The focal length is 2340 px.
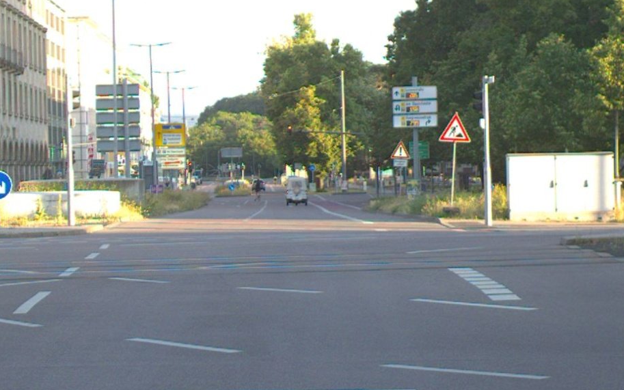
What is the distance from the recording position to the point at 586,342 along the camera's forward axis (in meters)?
17.0

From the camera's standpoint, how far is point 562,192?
60588 millimetres

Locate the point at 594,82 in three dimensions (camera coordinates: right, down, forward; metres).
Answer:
(8.82, -3.47, 73.26)

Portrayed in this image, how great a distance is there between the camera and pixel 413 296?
21.6 m

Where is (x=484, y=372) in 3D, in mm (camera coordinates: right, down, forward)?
(1104, 1131, 15063)

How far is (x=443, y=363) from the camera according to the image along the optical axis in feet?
51.2

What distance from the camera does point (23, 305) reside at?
21.2m

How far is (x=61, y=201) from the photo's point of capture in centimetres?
5857

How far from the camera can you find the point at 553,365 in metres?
15.5

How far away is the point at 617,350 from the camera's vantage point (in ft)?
53.8

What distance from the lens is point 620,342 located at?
55.4ft

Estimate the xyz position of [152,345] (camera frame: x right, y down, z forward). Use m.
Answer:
(-1.19, 1.11, 17.43)
